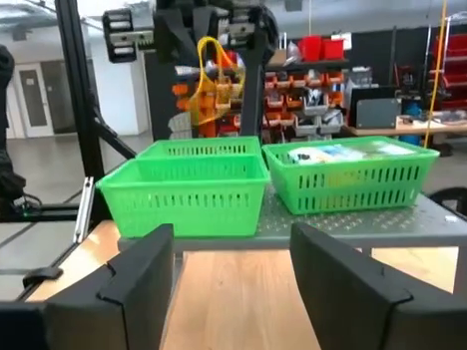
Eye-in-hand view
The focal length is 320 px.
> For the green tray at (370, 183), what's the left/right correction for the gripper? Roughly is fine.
The off-center distance of the green tray at (370, 183) from the gripper centerline is 16 centimetres right.
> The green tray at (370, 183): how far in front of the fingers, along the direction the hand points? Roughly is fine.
Looking down the gripper's axis, the fingertips are behind the green tray at (370, 183) by 20 centimetres.
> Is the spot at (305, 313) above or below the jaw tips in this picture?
The spot at (305, 313) appears below the jaw tips in the picture.
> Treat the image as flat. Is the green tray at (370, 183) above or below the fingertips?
The green tray at (370, 183) appears above the fingertips in the image.
